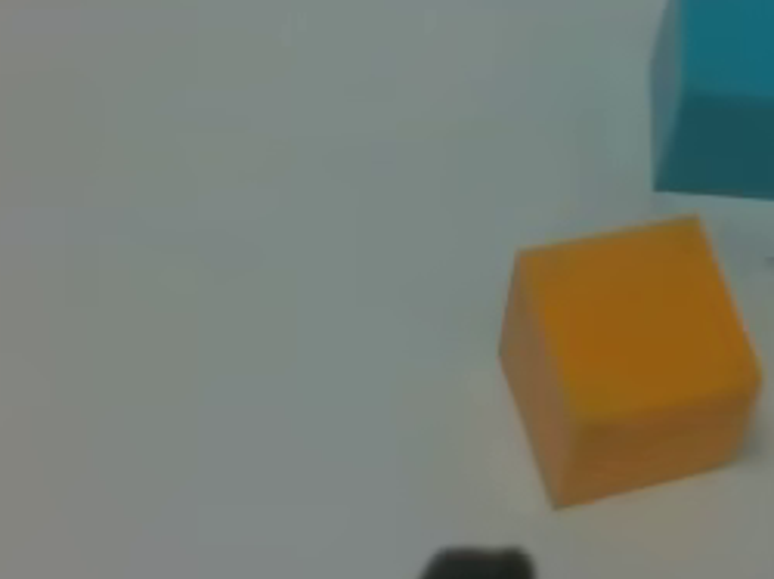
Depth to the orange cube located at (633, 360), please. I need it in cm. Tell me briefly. Somewhere near 36.7 cm.
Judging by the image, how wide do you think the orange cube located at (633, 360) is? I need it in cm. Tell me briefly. Somewhere near 5.1 cm.
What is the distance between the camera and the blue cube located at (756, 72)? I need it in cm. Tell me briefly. Around 41.5 cm.
